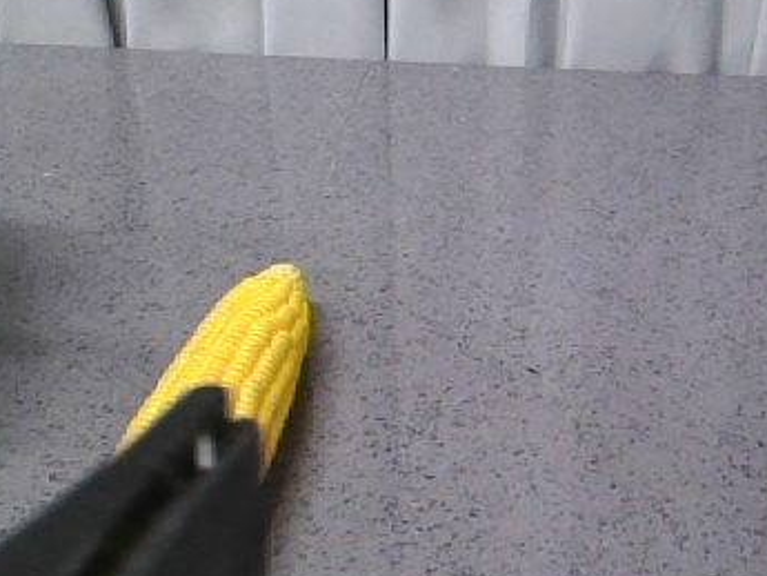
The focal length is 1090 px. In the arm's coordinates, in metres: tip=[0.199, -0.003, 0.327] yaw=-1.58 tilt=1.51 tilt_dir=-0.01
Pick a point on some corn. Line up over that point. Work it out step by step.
Corn: at (247, 348)
Where the gripper would land: below the image
Offset right in the image ≈ -0.101 m
Offset up in the image ≈ 0.257 m
Image right, in the arm's axes = (cos(yaw), sin(yaw)) = (cos(-1.58), sin(-1.58)) = (-0.009, -1.000)
Image up, in the arm's axes = (-sin(yaw), cos(yaw)) = (1.000, -0.009)
Move = offset right × image right + offset up × image up = -0.101 × (-0.009, -1.000) + 0.257 × (1.000, -0.009) = (0.258, 0.099) m
Target = tip + move = (0.199, -0.003) + (0.258, 0.099) = (0.457, 0.096) m
Length of the move = √(0.258² + 0.099²) = 0.276 m
Lined up before moving (within 0.02 m)? 0.276 ≥ 0.02, so no
